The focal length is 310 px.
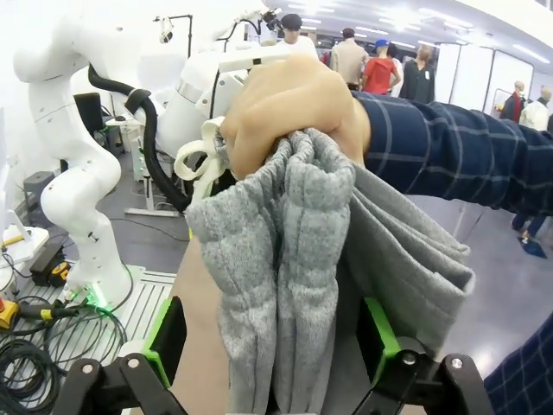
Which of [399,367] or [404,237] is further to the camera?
[404,237]

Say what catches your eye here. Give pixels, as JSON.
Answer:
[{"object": "cloth", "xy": [285, 260]}]

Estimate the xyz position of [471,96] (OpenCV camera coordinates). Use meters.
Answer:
(3.213, -1.982, 4.211)

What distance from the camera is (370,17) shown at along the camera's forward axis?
462.3cm

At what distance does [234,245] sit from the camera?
10.2 cm

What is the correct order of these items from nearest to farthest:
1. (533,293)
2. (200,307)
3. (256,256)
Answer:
(256,256) < (200,307) < (533,293)

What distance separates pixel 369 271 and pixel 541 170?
296 mm

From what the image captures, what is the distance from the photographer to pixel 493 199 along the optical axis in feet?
0.943

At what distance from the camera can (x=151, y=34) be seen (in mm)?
2165

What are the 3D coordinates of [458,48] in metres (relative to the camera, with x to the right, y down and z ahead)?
(3.339, -3.077, 4.490)

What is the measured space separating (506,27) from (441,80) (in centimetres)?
194.5

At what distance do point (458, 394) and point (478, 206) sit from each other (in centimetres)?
385.7

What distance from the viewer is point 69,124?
57.9cm

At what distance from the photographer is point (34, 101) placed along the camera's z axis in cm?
50.0

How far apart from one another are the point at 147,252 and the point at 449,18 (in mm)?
5548

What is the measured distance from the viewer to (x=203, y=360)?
516mm

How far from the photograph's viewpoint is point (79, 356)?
0.596 meters

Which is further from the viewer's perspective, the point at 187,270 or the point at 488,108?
the point at 488,108
